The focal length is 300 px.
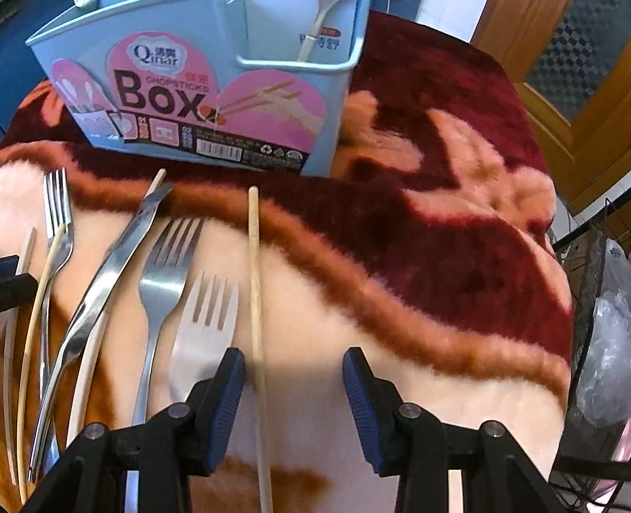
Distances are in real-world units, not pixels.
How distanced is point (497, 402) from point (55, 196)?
0.28 m

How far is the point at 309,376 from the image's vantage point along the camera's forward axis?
119 mm

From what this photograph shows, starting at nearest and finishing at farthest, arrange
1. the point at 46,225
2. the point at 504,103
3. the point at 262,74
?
the point at 262,74 < the point at 46,225 < the point at 504,103

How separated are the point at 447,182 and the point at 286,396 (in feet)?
0.54

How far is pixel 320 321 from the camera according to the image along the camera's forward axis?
128 mm

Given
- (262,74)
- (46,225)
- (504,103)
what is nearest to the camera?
(262,74)

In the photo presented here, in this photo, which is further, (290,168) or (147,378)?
(290,168)

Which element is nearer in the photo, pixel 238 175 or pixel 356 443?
pixel 356 443

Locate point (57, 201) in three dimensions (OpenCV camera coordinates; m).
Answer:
(-0.156, -0.038, 0.127)

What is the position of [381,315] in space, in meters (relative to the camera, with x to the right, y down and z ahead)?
(0.030, 0.027, 0.132)

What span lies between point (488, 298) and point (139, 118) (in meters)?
0.21

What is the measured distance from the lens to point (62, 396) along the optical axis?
0.320ft

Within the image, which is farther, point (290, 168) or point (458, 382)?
point (290, 168)

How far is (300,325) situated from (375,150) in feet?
0.42

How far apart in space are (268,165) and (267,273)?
6.3cm

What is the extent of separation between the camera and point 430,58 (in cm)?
23.9

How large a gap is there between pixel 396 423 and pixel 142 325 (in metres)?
0.12

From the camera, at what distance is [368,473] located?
0.10 meters

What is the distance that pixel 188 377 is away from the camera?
0.368 ft

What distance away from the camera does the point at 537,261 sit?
15.0 cm

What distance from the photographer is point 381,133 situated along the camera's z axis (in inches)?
7.28

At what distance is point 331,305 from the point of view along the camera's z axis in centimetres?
13.1

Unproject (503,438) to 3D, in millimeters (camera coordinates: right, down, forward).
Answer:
(54, 49, 58)
